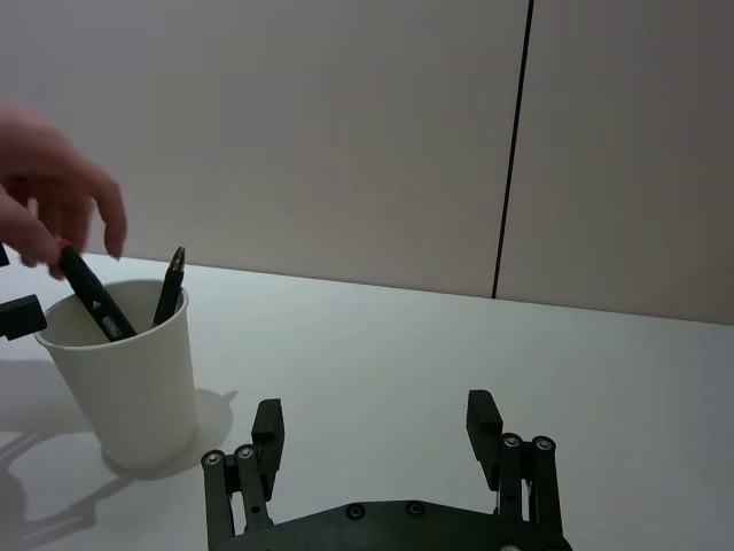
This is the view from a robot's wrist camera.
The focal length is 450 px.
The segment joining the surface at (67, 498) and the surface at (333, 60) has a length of 43 cm.
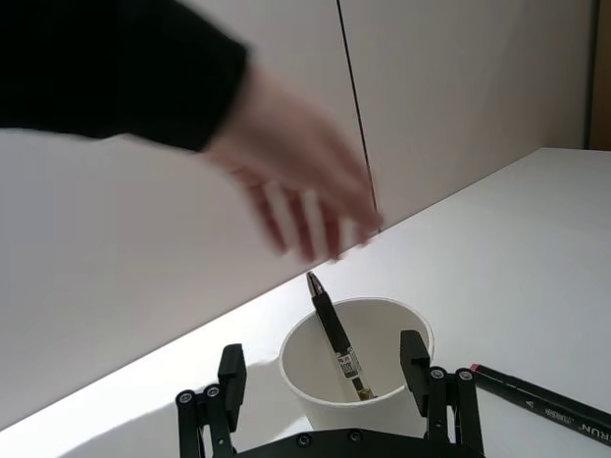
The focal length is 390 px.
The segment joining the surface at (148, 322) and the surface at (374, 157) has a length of 36 cm.
